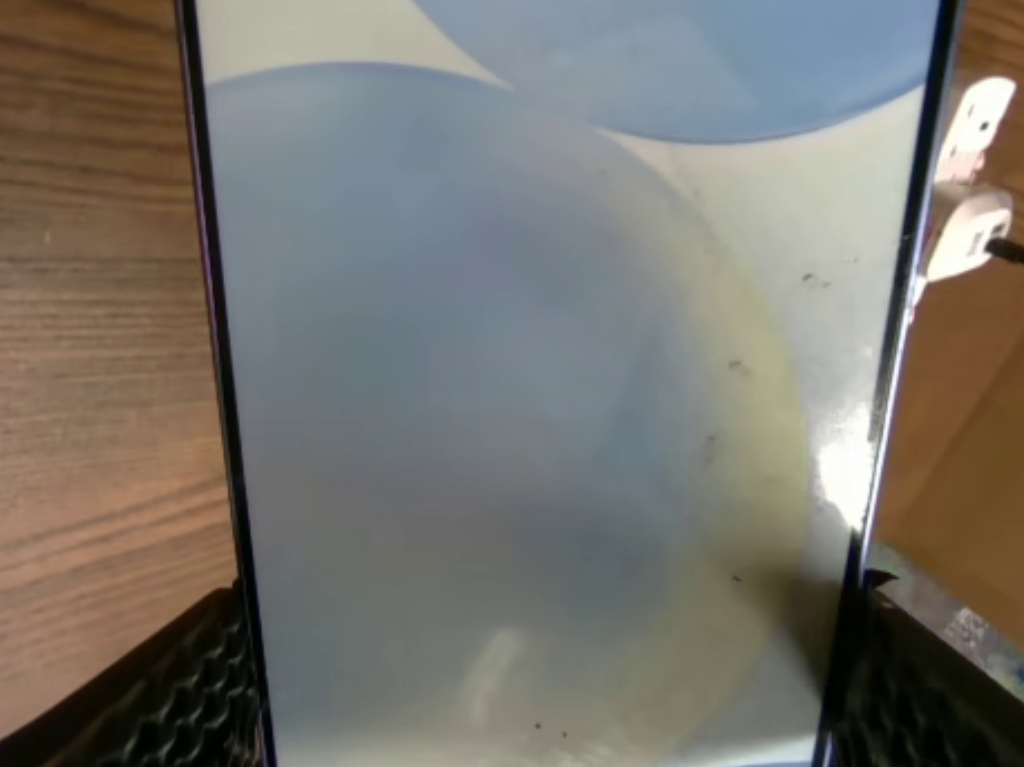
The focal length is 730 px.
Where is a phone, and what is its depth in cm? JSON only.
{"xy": [566, 175], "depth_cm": 7.2}
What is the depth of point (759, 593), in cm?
8.6
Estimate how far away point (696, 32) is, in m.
0.068
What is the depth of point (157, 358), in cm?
24.0
